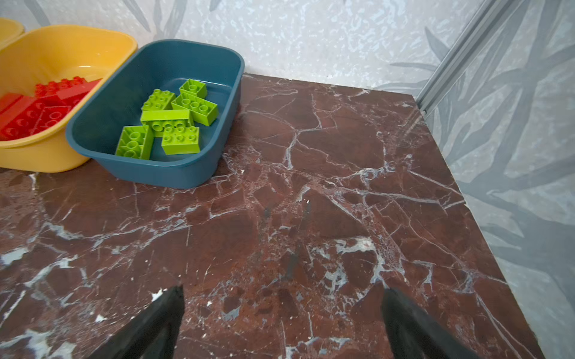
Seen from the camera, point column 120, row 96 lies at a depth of twenty-eight centimetres.
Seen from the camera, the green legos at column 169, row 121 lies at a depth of thirty centimetres.
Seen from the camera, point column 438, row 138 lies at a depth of forty-four centimetres.
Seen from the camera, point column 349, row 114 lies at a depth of thirty-nine centimetres.
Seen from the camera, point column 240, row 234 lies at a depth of twenty-five centimetres.
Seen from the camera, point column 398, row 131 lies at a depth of thirty-eight centimetres.
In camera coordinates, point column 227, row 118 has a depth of twenty-six centimetres.
